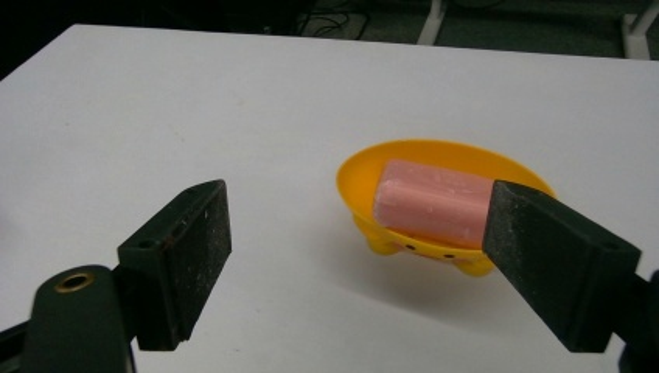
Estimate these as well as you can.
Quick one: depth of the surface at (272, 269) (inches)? 9.8 inches
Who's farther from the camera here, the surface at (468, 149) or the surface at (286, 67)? the surface at (286, 67)
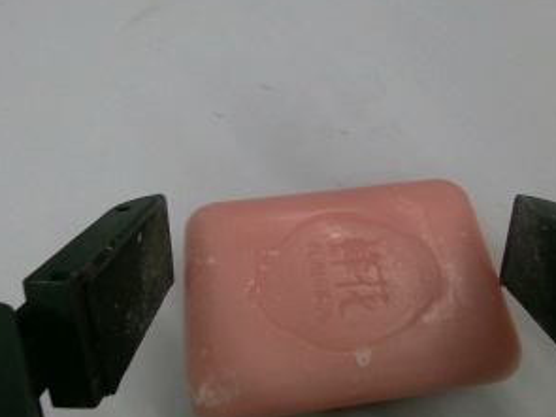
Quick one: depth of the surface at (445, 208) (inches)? 4.2 inches
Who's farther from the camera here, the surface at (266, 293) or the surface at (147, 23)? the surface at (147, 23)
